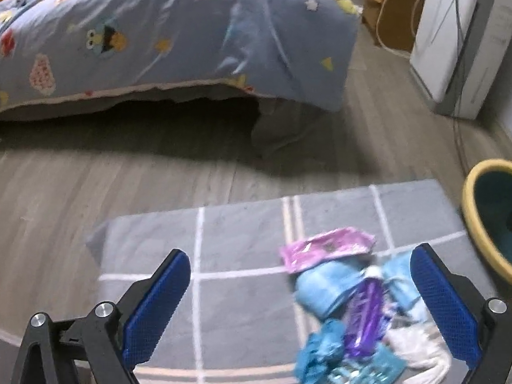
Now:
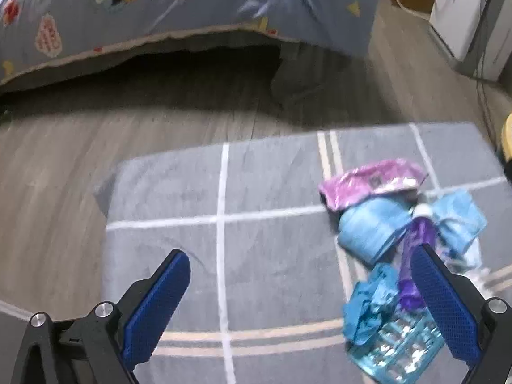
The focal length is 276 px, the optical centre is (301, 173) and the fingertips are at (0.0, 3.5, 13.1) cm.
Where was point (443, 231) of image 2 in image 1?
[392, 289]
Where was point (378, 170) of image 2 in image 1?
[331, 237]
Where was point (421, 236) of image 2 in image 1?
[369, 295]
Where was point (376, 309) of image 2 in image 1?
[321, 358]
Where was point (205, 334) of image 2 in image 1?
[184, 371]
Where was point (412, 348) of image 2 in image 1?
out of view
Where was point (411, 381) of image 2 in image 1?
out of view
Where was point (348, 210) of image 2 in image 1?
[304, 272]
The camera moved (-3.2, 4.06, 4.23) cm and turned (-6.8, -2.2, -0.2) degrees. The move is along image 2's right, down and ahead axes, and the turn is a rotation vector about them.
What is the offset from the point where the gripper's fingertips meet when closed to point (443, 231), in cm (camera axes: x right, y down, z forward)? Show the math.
Same point in image 1: (392, 289)
Lens distortion: too large to triangulate
Depth by eye ≈ 25.7 cm
Right of the camera ≈ 14.8 cm
Down from the camera ≈ 6.1 cm
Offset = (right, down, depth) - fingertips = (14.8, 6.1, 25.7) - (0.0, 3.5, 13.1) = (14.8, 2.6, 12.6) cm
Would closing now pinch that exact spot? no
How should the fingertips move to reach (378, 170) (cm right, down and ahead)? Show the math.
Same point in image 1: (331, 237)
Lens distortion: small
Corrected for the turn = (331, 237) rotated by (6.8, 2.2, 0.2) degrees = (341, 204)
Disparity in x = 341 - 378 = -37 px
Pixels from centre = 341 - 301 = 40 px
Depth = (focal length * move right - pixels from centre * move ahead) / disparity = (276 * (-3.2) - 40 * 4.23) / (-37) = (-883.2 - 169.2) / (-37) = -1052.4 / (-37) = 28.4 cm
Right of the camera ≈ 8.1 cm
Down from the camera ≈ -0.4 cm
Offset = (right, down, depth) - fingertips = (8.1, -0.4, 28.4) - (0.0, 3.5, 13.1) = (8.1, -3.9, 15.3) cm
Would closing now pinch that exact spot? no
